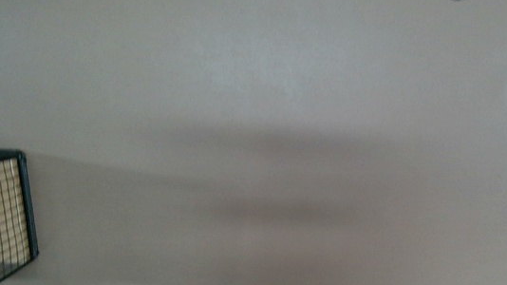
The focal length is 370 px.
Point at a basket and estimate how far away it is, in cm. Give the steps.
Location: (14, 215)
Edge pixels: (18, 150), (18, 269)
Size in the image = 269 - 150 = 119 px
Real size ≈ 16.7 cm
Distance = focal length · real size / size in the image = 370 · 16.7 / 119 = 51.9 cm
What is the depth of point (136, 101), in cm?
49.0
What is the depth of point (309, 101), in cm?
50.6
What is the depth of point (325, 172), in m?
0.534
